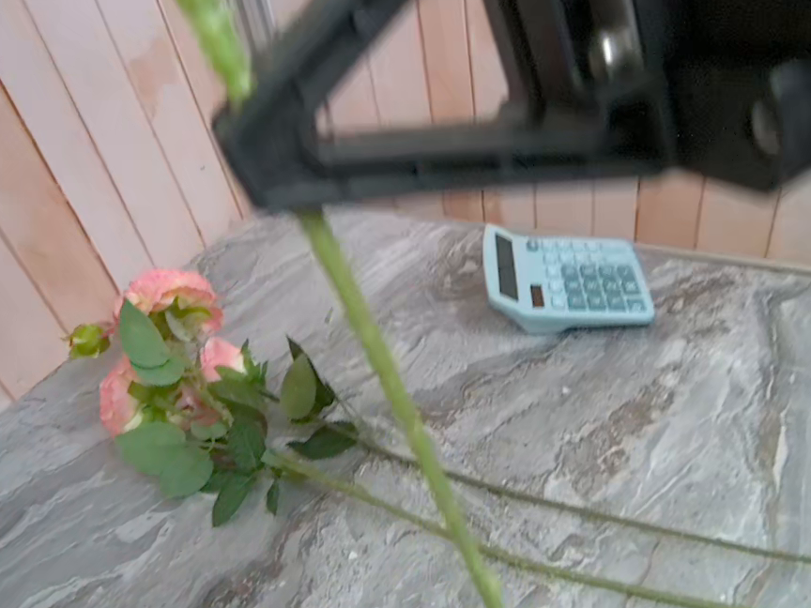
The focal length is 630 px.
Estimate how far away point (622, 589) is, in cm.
36.6
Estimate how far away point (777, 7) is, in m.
0.098
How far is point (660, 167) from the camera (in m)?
0.122
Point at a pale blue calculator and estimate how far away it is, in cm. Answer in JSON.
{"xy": [560, 283], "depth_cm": 55.4}
